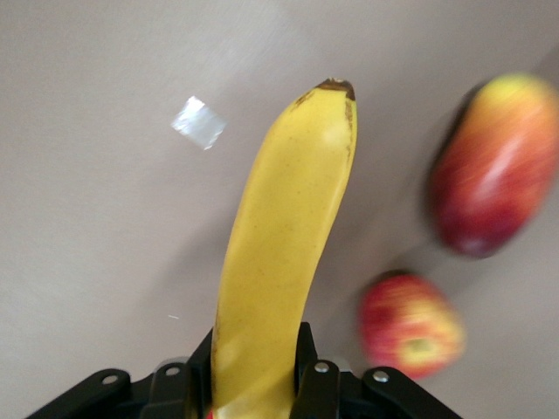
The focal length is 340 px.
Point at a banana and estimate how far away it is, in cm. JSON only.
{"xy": [301, 168], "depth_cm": 10.5}
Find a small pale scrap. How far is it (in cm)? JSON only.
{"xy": [196, 121], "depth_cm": 23.5}
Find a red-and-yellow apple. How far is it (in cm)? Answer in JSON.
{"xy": [412, 331], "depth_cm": 23.1}
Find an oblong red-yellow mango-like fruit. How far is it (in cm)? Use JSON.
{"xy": [493, 172], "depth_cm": 20.3}
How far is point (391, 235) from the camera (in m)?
0.272
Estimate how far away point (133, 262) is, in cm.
27.0
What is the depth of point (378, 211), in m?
0.264
